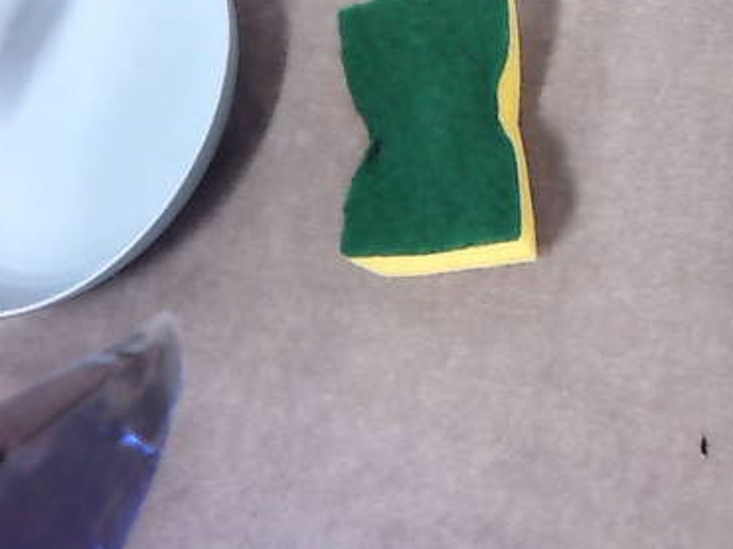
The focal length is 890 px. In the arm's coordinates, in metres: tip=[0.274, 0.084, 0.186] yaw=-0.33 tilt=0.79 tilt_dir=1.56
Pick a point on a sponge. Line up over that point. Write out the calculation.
Sponge: at (441, 186)
Where the gripper would land: (649, 445)
Error right in the image ≈ -0.062 m
Error up in the image ≈ 0.081 m
Image right, in the arm's axes = (cos(yaw), sin(yaw)) = (cos(-0.33), sin(-0.33)) = (0.946, -0.324)
Image up, in the arm's axes = (-sin(yaw), cos(yaw)) = (0.324, 0.946)
Move = error right * image right + error up * image up = -0.062 * (0.946, -0.324) + 0.081 * (0.324, 0.946) = (-0.032, 0.097) m
New position = tip + move = (0.274, 0.084) + (-0.032, 0.097) = (0.242, 0.181) m
Distance to move = sqrt((-0.032)^2 + 0.097^2) = 0.102 m
Lined up before moving (within 0.02 m)? 0.102 >= 0.02, so no
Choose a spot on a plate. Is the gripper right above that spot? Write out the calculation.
Plate: at (14, 176)
Where the gripper would land: (649, 445)
Error right in the image ≈ -0.281 m
Error up in the image ≈ 0.120 m
Image right, in the arm's axes = (cos(yaw), sin(yaw)) = (cos(-0.33), sin(-0.33)) = (0.946, -0.324)
Image up, in the arm's axes = (-sin(yaw), cos(yaw)) = (0.324, 0.946)
Move = error right * image right + error up * image up = -0.281 * (0.946, -0.324) + 0.120 * (0.324, 0.946) = (-0.227, 0.205) m
New position = tip + move = (0.274, 0.084) + (-0.227, 0.205) = (0.047, 0.289) m
Distance to move = sqrt((-0.227)^2 + 0.205^2) = 0.306 m
Lined up (within 0.02 m)? 0.306 >= 0.02, so no
